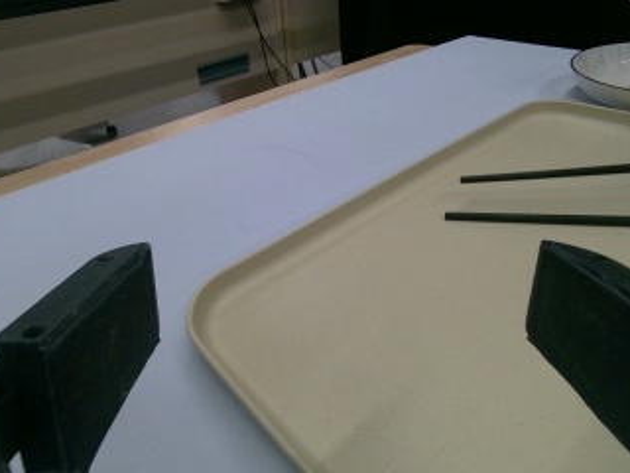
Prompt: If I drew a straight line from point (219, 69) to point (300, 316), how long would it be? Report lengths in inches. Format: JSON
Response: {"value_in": 54.9}

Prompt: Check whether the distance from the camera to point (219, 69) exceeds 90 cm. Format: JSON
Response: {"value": true}

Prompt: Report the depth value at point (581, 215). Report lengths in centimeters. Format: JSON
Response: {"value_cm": 25.7}

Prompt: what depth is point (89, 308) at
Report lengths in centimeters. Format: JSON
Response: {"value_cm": 6.8}

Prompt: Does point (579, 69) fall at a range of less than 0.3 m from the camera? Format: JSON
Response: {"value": false}

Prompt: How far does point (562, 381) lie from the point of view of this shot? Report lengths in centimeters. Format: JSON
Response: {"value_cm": 17.4}

